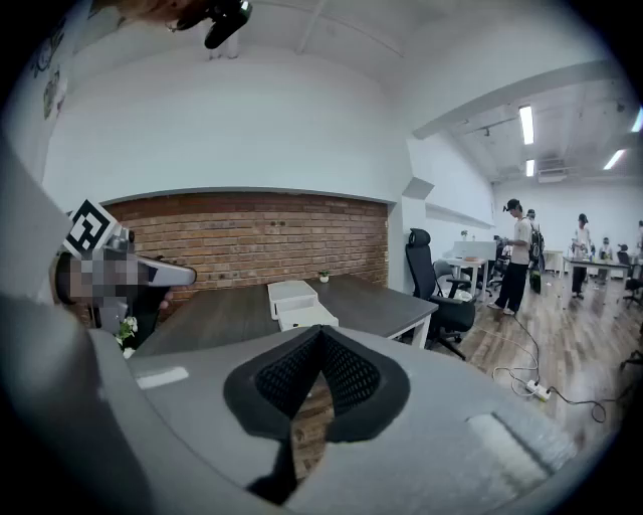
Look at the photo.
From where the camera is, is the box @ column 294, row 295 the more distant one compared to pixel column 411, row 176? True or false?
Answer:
False.
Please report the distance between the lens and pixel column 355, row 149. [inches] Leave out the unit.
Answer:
43.3
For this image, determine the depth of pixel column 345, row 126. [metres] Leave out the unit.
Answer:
1.055
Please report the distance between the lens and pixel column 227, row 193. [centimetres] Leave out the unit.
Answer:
90.9
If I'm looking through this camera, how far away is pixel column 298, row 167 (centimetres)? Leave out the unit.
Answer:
95.1
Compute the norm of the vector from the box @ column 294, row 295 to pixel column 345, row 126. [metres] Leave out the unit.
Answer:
1.352
